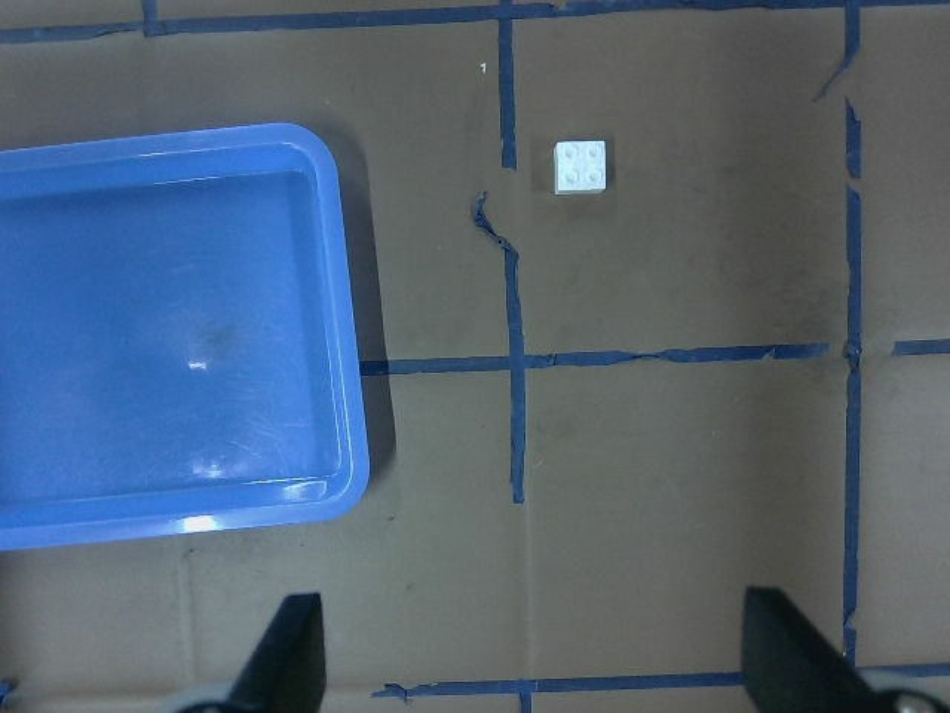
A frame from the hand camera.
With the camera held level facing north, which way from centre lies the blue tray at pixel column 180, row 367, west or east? west
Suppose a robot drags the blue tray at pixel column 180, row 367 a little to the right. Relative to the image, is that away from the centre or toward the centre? toward the centre
